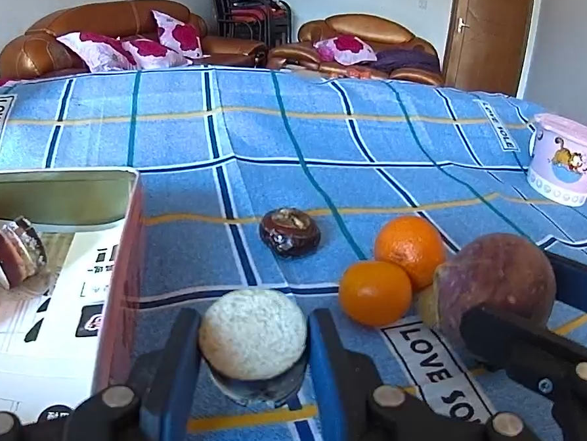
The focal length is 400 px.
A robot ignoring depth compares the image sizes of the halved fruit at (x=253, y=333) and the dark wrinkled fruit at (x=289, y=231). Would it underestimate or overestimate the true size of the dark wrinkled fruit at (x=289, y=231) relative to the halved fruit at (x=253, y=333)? underestimate
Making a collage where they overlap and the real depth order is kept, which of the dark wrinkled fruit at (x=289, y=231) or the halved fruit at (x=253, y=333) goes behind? the dark wrinkled fruit
